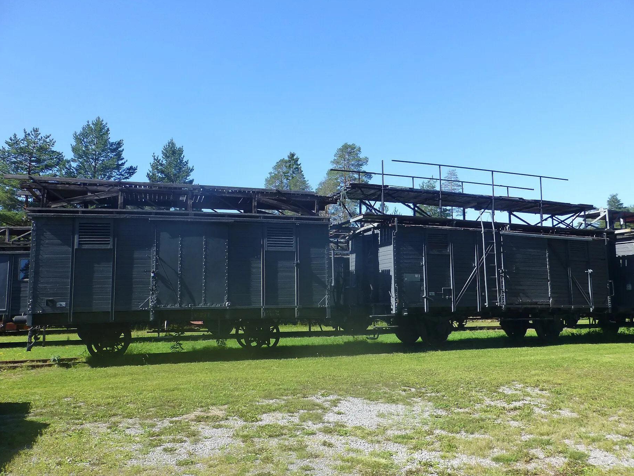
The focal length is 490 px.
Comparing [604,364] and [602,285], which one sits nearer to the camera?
[604,364]

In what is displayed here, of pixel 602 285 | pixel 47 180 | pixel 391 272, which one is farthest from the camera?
pixel 602 285

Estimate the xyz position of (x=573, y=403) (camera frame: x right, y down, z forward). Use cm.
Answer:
(431, 278, 828)

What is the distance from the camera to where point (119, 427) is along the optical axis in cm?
693

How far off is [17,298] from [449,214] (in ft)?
135

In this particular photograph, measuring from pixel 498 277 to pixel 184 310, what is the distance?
1129cm

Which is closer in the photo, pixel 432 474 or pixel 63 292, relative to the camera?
pixel 432 474

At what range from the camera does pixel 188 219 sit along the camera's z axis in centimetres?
1457

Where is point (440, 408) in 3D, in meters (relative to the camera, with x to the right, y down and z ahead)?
(2.00, 2.76, 7.99)

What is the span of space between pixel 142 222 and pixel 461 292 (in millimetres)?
11027

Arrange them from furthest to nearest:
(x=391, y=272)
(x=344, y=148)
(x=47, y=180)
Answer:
(x=344, y=148) > (x=391, y=272) > (x=47, y=180)

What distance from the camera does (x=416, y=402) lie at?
8.41m

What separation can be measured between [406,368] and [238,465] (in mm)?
7214

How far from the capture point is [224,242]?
14.8 meters

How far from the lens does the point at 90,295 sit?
13.6 metres

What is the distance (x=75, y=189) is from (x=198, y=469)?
37.8ft

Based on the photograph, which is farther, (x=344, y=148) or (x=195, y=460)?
(x=344, y=148)

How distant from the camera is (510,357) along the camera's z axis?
14.0 meters

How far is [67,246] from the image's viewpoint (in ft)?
44.9

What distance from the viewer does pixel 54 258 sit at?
44.4ft

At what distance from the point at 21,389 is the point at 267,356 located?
265 inches

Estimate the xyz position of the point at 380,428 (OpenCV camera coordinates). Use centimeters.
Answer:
(89, 267, 690)

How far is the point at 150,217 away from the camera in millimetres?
14238
